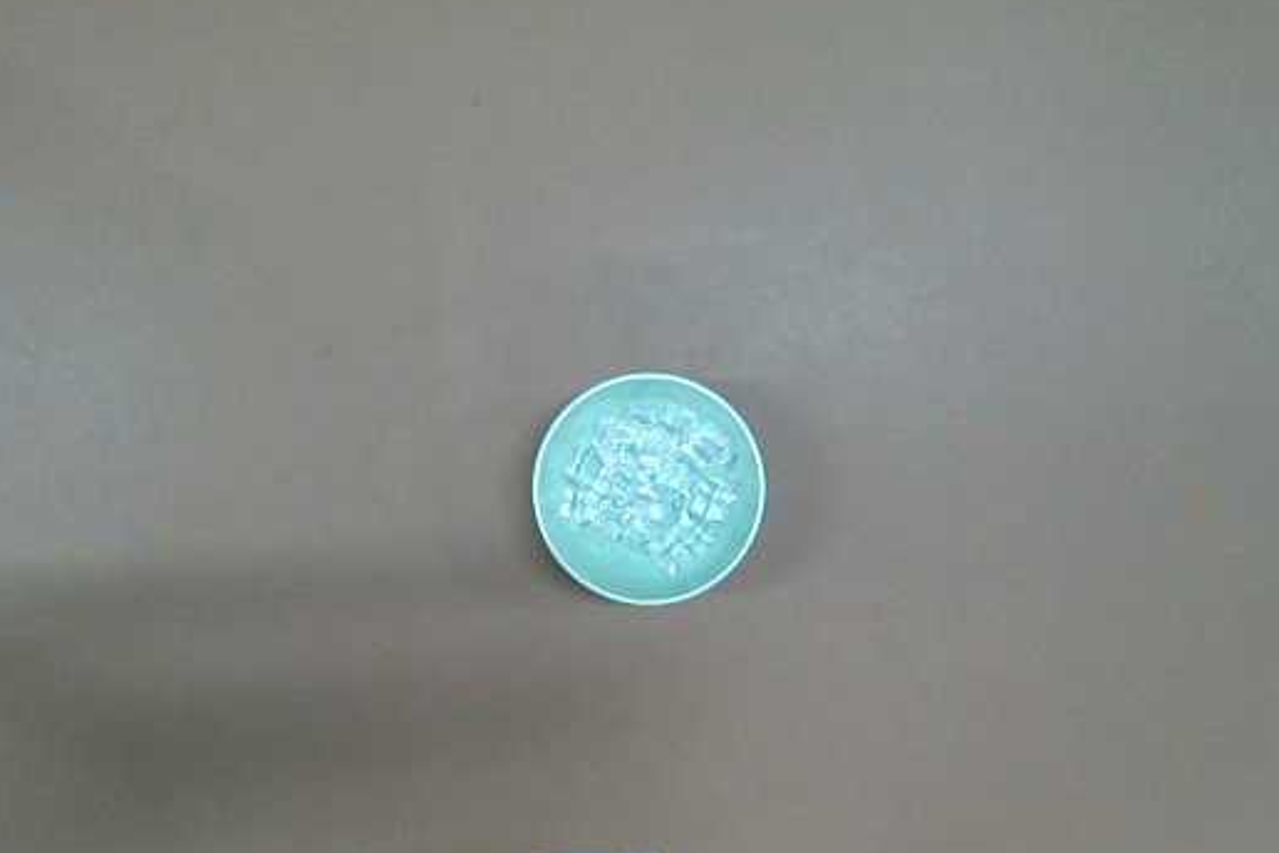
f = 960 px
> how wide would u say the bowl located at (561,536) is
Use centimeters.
13.6cm, roughly.
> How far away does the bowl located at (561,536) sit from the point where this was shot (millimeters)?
Close to 576mm.
